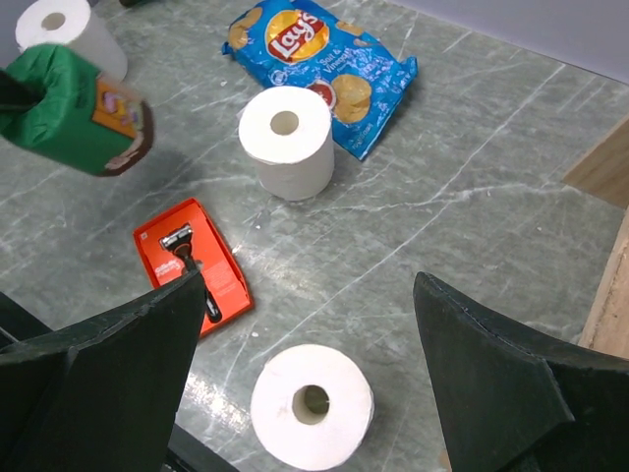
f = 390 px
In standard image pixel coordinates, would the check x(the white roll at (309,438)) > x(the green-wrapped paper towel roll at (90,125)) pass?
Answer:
yes
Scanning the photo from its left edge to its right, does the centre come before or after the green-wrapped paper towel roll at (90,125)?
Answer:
after
